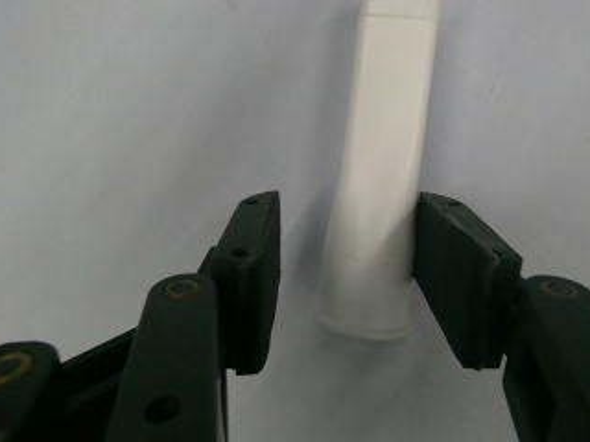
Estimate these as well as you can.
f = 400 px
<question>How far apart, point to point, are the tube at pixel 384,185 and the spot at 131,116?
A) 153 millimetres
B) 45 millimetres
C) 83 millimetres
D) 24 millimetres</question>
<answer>C</answer>
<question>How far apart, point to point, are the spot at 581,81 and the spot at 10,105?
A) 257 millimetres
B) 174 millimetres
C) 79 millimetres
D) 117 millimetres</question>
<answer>B</answer>
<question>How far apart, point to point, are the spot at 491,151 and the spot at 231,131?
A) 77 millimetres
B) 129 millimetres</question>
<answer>A</answer>
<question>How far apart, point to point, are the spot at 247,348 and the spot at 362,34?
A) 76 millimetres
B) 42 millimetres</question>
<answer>A</answer>
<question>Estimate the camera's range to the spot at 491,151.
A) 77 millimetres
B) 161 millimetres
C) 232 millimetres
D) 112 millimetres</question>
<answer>D</answer>
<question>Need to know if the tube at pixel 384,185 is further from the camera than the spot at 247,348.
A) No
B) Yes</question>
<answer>B</answer>
